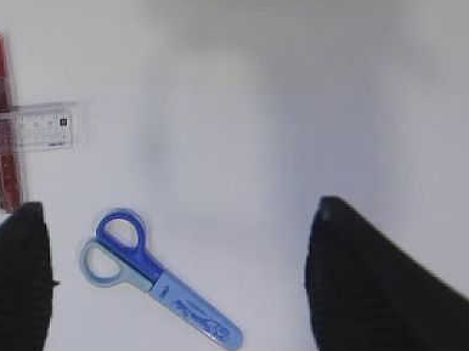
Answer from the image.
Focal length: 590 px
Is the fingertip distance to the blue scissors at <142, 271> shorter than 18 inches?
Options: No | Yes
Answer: Yes
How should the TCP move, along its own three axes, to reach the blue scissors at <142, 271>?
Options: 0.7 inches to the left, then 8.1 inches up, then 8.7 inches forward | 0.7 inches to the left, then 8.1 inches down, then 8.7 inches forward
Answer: 0.7 inches to the left, then 8.1 inches down, then 8.7 inches forward
